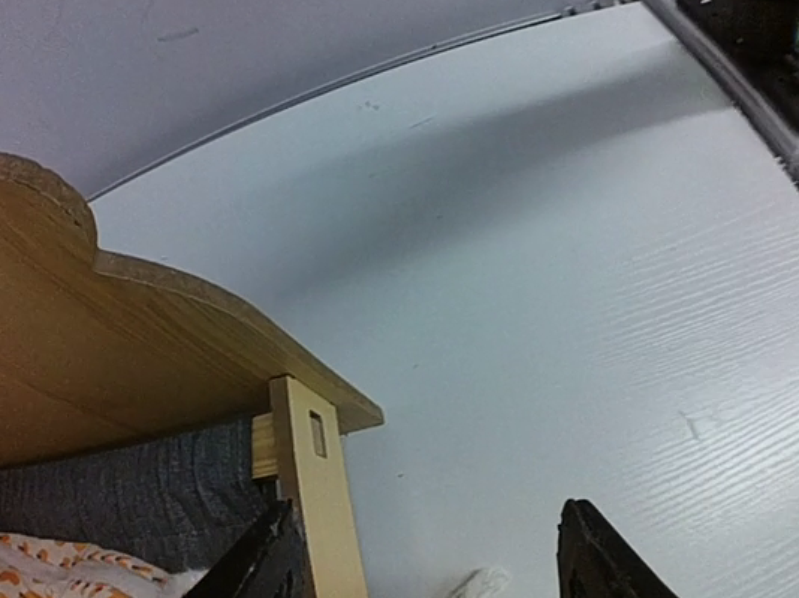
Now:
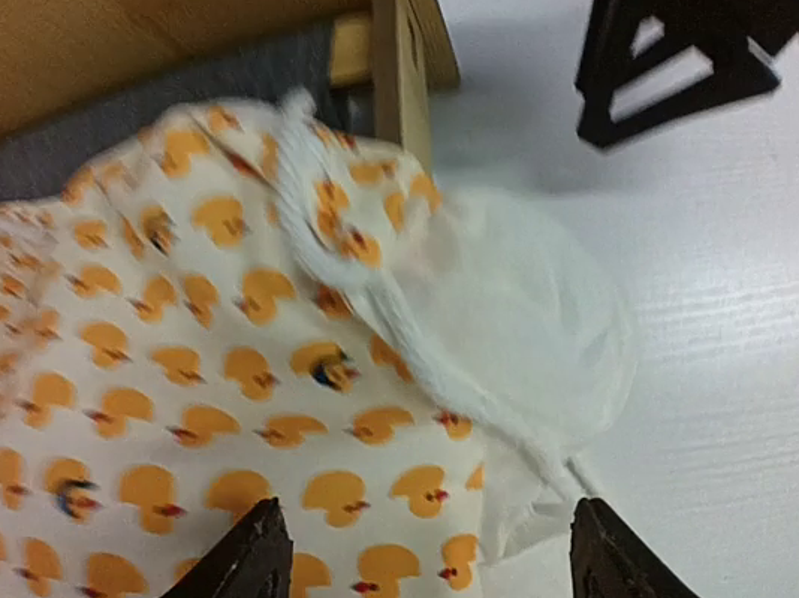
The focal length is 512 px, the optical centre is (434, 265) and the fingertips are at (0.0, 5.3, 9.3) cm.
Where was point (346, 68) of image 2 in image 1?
[264, 460]
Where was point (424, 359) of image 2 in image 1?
out of view
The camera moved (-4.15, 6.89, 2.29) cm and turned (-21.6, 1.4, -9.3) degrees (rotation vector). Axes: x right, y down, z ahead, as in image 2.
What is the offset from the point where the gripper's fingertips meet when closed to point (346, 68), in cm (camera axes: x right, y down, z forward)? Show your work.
Same point in image 1: (264, 460)
Lens distortion: too large to triangulate
Estimated depth ≈ 20.0 cm
Right of the camera ≈ -3.7 cm
Down from the camera ≈ -8.2 cm
Offset = (right, down, depth) − fingertips = (-3.7, -8.2, 20.0) − (0.0, 5.3, 9.3) = (-3.7, -13.5, 10.7) cm
Between the fingers? no
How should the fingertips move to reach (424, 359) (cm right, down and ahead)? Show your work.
Same point in image 1: out of view, so can't triangulate
Estimated depth ≈ 15.6 cm
Right of the camera = (x − centre x) × depth ÷ focal length = (424 − 434) × 15.6 ÷ 512 = -0.3 cm
Down from the camera = (y − centre y) × depth ÷ focal length = (359 − 265) × 15.6 ÷ 512 = 2.9 cm
Offset = (right, down, depth) − fingertips = (-0.3, 2.9, 15.6) − (0.0, 5.3, 9.3) = (-0.3, -2.4, 6.3) cm
Between the fingers? no
